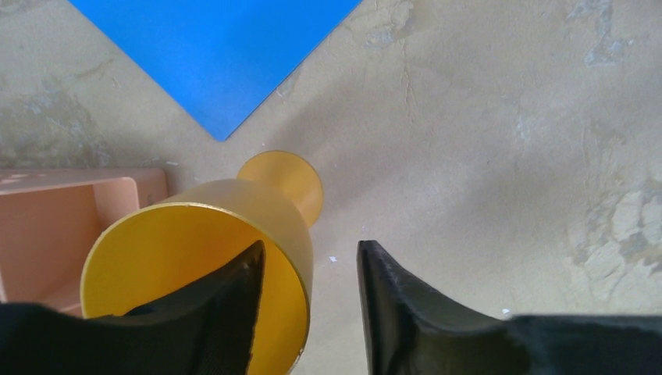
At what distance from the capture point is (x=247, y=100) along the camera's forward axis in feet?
0.85

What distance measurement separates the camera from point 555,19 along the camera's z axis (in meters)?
0.25

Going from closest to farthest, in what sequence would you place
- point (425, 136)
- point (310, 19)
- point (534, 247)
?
point (310, 19) → point (425, 136) → point (534, 247)

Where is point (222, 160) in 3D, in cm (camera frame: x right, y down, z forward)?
(-9.2, -2.5, 27.4)

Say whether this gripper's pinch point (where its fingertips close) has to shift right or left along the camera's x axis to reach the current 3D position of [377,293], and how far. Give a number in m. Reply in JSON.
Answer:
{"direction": "right", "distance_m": 0.021}

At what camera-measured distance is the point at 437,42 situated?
0.829 feet

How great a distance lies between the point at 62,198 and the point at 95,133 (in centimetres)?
6.0

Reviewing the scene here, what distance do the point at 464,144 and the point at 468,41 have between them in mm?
78

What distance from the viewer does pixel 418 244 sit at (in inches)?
11.39

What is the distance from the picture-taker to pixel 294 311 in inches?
5.48

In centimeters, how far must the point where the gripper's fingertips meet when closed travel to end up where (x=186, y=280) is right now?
7.3

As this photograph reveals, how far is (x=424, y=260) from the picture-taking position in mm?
293

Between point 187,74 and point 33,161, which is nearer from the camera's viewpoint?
point 187,74

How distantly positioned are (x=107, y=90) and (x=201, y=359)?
0.27m

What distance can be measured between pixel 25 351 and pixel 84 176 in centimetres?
24.9

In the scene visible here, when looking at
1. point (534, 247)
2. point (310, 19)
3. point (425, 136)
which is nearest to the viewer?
point (310, 19)

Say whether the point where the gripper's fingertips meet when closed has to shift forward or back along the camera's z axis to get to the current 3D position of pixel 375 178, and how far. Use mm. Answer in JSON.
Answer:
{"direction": "forward", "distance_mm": 128}

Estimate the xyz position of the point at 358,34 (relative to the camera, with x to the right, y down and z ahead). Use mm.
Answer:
(17, -117, 252)

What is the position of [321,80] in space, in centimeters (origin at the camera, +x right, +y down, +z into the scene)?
(-1.1, -8.5, 25.9)

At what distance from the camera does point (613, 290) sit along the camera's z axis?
29.9cm

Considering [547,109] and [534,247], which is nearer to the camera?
[547,109]

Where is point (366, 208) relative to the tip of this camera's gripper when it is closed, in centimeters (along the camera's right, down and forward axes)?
(3.3, -1.0, 13.4)

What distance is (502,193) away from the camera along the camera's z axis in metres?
0.28

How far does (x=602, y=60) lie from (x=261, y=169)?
0.913 feet

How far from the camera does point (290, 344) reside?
0.13 m

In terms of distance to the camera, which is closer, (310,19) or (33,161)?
(310,19)

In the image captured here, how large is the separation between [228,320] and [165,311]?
0.071ft
